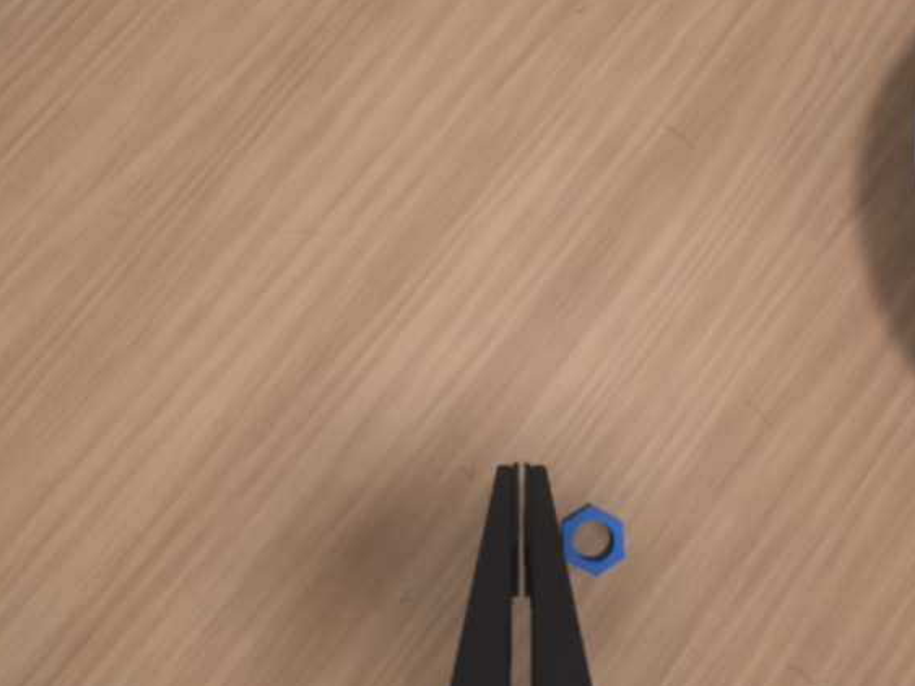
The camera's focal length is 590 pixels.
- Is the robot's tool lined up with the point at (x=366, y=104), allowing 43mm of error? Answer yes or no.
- no
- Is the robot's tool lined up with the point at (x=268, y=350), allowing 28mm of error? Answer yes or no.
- no
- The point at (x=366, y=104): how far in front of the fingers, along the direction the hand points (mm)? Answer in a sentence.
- For the fingertips to be even with the point at (x=366, y=104), the arm must advance 70mm.
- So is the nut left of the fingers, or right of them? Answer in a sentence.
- Aligning the TCP with the nut requires a shift to the right.
